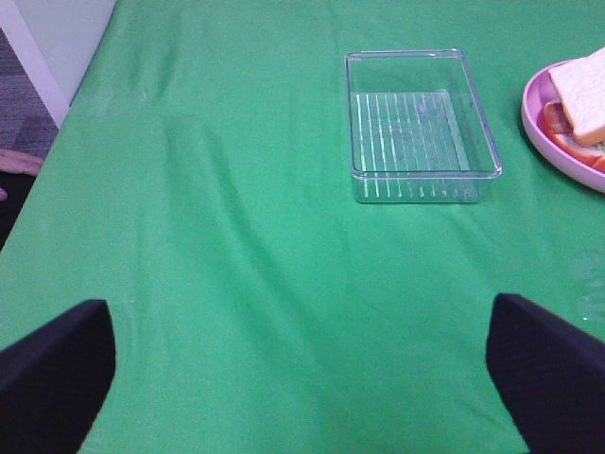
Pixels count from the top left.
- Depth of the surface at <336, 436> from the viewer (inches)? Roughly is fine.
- about 13in
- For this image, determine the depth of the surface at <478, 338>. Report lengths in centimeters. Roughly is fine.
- about 37cm
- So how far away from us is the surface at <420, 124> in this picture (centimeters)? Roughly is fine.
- about 53cm
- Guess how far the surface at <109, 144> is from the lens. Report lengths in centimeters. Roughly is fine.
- about 52cm
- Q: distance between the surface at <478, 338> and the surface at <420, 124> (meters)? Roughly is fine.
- about 0.25m
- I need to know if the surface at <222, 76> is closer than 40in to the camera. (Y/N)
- Y
